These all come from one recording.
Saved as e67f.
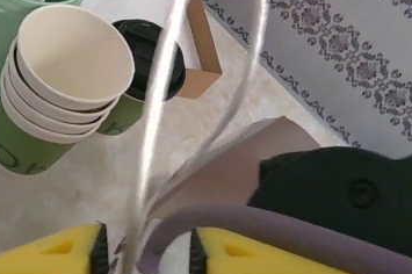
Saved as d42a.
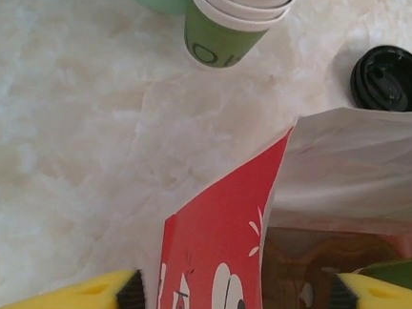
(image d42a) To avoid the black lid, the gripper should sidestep left.
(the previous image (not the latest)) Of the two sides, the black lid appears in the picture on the left.
